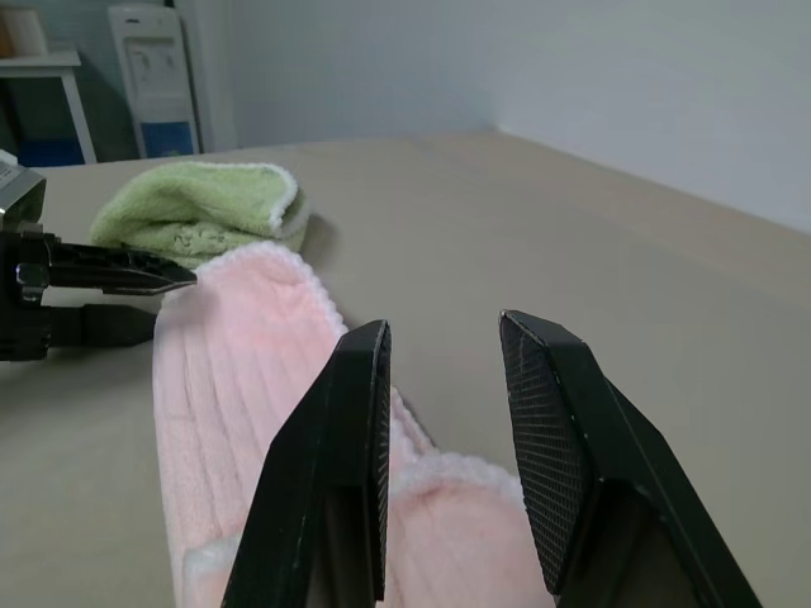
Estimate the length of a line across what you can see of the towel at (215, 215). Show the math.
Actual span: about 15.5 cm
Edge pixels: (98, 215), (308, 215)
Span in the image = 308 - 98 = 210 px
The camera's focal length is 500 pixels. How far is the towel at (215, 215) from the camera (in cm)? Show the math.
Depth = focal length * actual span / span in the image = 500 * 15.5 / 210 = 36.9 cm
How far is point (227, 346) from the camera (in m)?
0.277
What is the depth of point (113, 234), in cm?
37.0
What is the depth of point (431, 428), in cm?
24.4
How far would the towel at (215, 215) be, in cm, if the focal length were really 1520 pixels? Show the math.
Depth = focal length * actual span / span in the image = 1520 * 15.5 / 210 = 112.2 cm
